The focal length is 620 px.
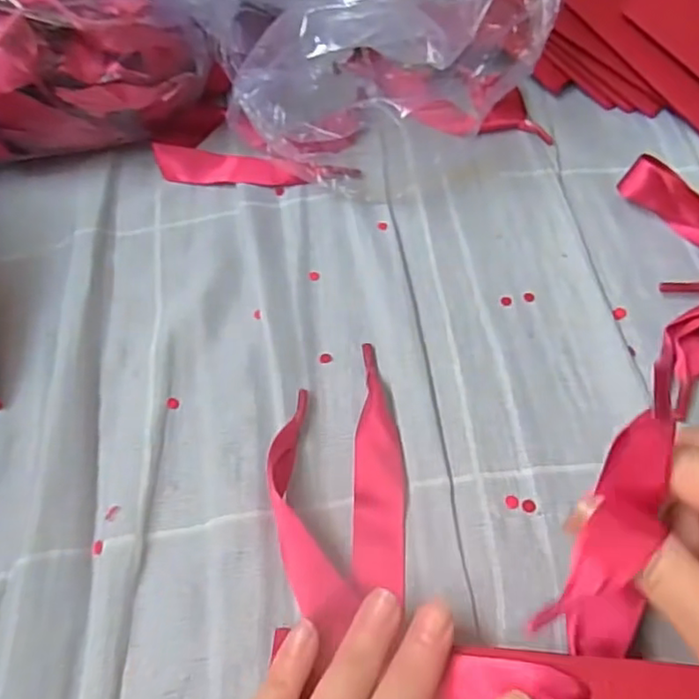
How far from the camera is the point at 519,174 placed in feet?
1.12

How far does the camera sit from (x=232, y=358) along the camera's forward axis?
0.29m

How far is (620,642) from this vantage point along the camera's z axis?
0.21 meters

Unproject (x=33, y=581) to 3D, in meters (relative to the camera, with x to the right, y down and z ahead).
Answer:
(-0.119, 0.087, 0.235)

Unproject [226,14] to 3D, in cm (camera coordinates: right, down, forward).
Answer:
(-6.4, -17.6, 31.6)

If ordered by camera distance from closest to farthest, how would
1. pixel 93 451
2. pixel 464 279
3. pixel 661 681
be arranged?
pixel 661 681, pixel 93 451, pixel 464 279

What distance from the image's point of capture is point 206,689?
0.22 metres

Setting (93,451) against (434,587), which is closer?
(434,587)

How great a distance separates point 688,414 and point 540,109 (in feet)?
0.66

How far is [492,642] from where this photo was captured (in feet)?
0.74

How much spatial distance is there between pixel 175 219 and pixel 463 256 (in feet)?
0.51

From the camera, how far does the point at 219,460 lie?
0.860 feet

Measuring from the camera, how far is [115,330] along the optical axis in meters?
0.30

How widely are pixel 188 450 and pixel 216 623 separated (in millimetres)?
70

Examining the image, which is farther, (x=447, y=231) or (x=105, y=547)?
(x=447, y=231)

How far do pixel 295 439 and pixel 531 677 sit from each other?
11.8cm

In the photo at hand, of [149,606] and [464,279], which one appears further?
[464,279]

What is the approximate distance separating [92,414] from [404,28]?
0.736ft

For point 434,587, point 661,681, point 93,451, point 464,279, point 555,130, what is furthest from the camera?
point 555,130

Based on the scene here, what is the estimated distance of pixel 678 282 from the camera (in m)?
0.29

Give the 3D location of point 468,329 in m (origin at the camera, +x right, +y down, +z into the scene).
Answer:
(0.056, -0.010, 0.291)

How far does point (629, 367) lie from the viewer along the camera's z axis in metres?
0.27

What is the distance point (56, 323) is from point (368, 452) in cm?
16.3
